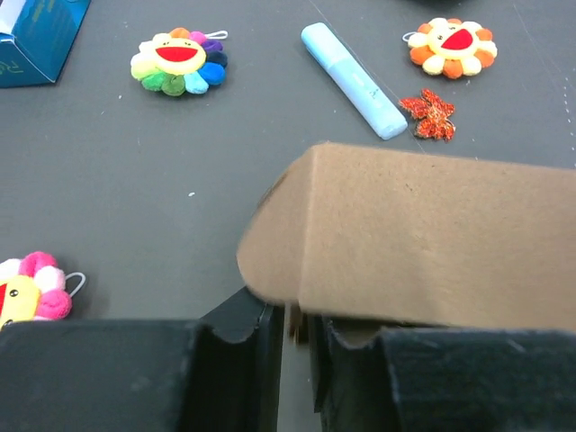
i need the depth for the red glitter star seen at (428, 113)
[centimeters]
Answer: 25.7 centimeters.
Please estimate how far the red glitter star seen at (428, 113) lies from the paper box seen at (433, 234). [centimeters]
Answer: 19.9 centimeters.
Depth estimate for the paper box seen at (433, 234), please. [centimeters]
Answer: 8.6 centimeters.
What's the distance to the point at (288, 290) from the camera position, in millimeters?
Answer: 85 millimeters.
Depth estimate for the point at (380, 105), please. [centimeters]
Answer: 25.1 centimeters.
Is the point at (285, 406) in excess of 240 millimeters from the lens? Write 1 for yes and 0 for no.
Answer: 0
